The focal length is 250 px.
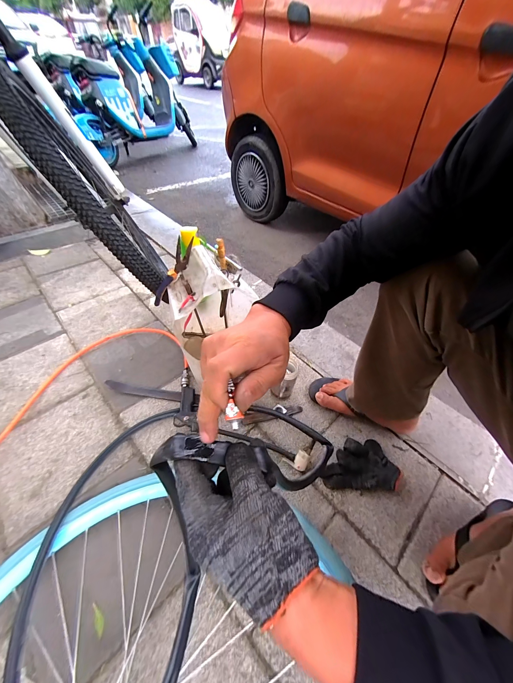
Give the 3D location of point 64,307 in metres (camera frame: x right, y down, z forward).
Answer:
(-0.669, -0.120, 0.879)

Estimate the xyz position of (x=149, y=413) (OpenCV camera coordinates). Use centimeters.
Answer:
(-27.1, 18.2, 63.9)

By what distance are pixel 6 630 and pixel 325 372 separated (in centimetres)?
79.8

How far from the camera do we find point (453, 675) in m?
0.152

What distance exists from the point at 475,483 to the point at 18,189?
84.00 inches

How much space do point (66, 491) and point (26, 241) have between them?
3.519 feet

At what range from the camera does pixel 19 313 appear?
2.788ft

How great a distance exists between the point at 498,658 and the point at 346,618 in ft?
0.342

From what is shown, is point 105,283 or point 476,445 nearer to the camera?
point 476,445

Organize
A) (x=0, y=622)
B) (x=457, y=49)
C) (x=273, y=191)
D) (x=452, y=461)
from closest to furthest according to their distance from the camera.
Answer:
(x=0, y=622) < (x=452, y=461) < (x=457, y=49) < (x=273, y=191)

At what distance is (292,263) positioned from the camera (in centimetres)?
145.0

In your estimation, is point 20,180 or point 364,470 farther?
point 20,180

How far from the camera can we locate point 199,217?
5.806 ft

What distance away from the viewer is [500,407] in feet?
1.169

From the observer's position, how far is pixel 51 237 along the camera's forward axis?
1.120 metres

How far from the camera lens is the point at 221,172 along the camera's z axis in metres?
2.310

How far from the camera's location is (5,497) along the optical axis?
0.514m

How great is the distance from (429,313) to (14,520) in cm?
81.9

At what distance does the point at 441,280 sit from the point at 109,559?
69.7 centimetres

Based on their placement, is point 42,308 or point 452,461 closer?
point 452,461

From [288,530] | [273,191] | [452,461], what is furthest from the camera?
[273,191]

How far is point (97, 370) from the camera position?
2.362ft

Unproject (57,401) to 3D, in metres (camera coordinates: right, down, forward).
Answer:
(-0.517, 0.156, 0.656)
